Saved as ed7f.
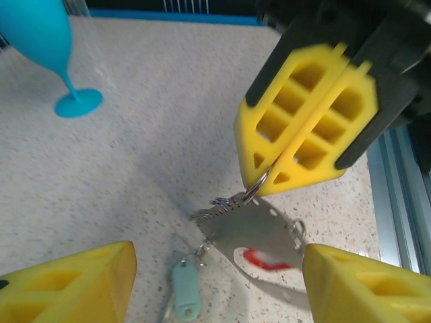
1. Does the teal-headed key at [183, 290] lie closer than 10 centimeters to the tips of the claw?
No
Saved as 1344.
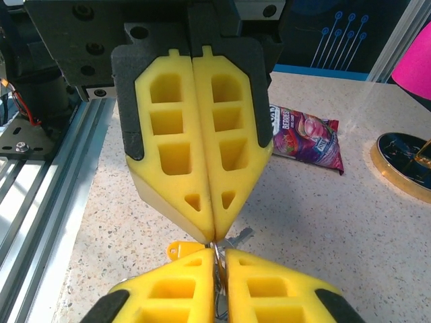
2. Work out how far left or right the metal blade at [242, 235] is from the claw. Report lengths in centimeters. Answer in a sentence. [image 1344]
The lateral move that lines the hand up with the metal blade at [242, 235] is 2.7 centimeters right.
